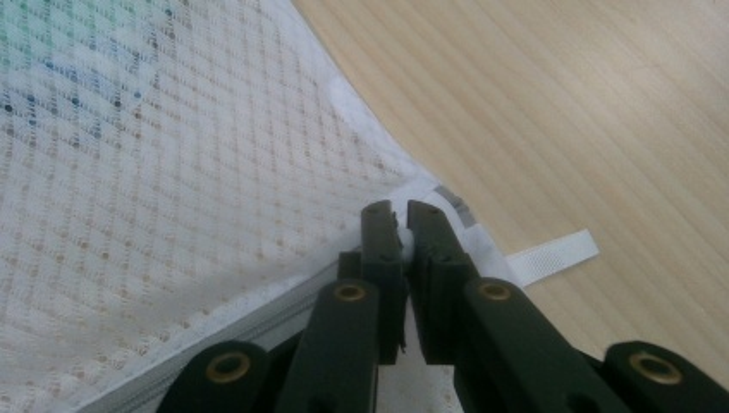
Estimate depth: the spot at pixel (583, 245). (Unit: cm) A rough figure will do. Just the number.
14
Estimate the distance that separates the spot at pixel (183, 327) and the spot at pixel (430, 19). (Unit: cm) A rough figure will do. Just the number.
15
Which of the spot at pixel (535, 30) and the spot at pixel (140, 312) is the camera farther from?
spot at pixel (535, 30)
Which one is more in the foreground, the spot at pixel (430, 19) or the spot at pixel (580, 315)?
spot at pixel (580, 315)
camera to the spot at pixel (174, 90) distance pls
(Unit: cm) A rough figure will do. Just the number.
13
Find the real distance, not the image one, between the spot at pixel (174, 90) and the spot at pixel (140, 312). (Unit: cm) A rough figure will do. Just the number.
8
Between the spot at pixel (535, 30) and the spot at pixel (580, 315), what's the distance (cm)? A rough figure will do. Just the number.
12
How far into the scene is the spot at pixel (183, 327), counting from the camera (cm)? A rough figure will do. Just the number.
10
